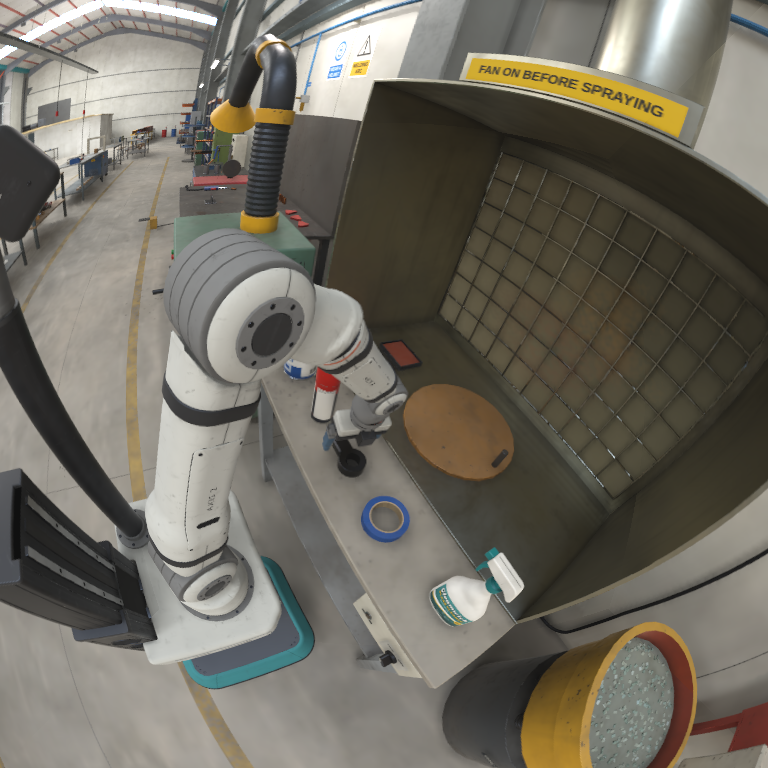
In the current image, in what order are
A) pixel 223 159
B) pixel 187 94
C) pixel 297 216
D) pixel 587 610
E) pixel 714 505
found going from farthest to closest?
1. pixel 187 94
2. pixel 223 159
3. pixel 297 216
4. pixel 587 610
5. pixel 714 505

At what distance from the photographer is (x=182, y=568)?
0.31 meters

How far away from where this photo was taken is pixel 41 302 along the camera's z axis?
1.93 m

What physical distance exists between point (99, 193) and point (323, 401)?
26.832ft

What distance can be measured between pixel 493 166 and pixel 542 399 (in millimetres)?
865

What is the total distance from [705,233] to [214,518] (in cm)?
114.8

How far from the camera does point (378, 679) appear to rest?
1002 mm

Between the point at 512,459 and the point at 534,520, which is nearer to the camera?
the point at 534,520

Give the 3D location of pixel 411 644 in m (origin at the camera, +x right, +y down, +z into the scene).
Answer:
(0.057, 0.537, 0.538)

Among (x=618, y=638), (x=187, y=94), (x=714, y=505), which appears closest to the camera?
(x=714, y=505)

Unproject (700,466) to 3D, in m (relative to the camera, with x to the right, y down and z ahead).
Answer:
(0.670, 0.175, 0.461)

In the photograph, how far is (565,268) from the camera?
872 millimetres

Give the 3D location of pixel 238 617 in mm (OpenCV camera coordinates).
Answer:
(-267, 428, 464)

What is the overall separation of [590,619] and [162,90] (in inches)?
1203.49

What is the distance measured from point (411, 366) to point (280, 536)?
39.06 inches

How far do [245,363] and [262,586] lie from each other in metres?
0.53

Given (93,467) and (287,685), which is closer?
(93,467)

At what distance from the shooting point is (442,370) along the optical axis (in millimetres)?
1218

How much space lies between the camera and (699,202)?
0.33m

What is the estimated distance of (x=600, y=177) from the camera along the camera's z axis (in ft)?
2.30

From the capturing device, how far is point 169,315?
20.9cm

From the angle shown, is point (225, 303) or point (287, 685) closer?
point (225, 303)

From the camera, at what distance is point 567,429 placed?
3.214 ft
